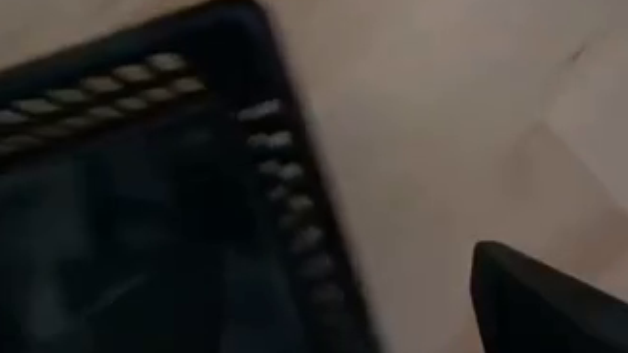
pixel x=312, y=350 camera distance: 6.9 in.
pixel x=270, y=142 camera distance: 6.5 in.
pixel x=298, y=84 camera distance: 6.5 in.
